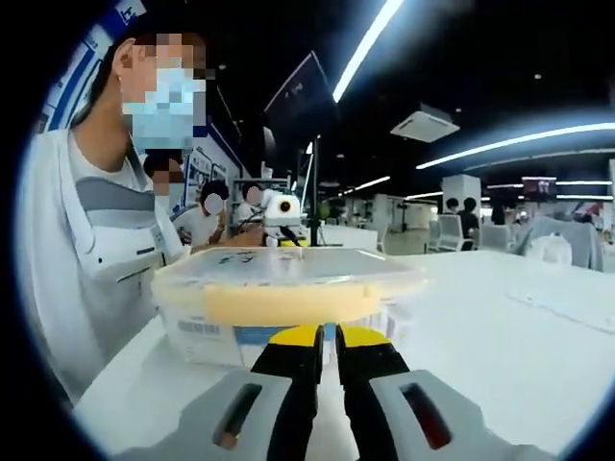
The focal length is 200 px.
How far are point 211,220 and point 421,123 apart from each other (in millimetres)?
3306

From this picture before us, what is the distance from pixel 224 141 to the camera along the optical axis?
3347 millimetres

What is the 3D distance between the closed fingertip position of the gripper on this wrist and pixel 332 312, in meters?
0.009

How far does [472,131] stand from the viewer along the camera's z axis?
2796 mm

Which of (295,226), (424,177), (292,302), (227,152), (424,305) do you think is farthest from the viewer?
(424,177)

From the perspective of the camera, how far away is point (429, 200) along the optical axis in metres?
4.882

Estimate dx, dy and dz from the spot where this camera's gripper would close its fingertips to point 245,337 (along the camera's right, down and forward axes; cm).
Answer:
(-7.5, 2.5, 0.7)

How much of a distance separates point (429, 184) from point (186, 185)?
17.548 ft

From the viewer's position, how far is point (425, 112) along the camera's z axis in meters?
2.440

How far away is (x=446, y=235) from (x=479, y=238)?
1.738ft

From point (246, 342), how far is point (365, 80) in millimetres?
3006

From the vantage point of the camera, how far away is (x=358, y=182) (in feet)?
16.238

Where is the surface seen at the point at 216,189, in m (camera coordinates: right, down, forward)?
(-0.890, -0.360, 1.440)

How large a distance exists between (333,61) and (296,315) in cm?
268.8

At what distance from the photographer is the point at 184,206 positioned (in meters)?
2.197

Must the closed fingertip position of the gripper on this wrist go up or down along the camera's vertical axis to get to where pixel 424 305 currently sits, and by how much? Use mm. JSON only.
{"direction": "down", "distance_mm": 60}

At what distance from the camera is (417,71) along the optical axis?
5.802 ft

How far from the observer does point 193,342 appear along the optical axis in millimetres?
131

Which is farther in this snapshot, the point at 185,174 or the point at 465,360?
the point at 185,174

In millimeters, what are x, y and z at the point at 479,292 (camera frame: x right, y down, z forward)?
(303, 115, 310)

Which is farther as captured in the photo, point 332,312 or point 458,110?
point 458,110

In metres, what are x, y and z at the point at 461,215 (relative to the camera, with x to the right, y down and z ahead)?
(1.909, -0.267, 2.442)

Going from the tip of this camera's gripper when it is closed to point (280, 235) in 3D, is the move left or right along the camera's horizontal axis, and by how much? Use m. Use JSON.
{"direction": "left", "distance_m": 0.109}

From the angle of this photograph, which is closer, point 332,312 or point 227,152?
point 332,312

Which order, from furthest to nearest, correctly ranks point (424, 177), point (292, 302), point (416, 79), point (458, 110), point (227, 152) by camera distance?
point (424, 177) > point (227, 152) > point (458, 110) > point (416, 79) > point (292, 302)

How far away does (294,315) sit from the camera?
0.424ft

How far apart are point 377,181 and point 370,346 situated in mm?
5179
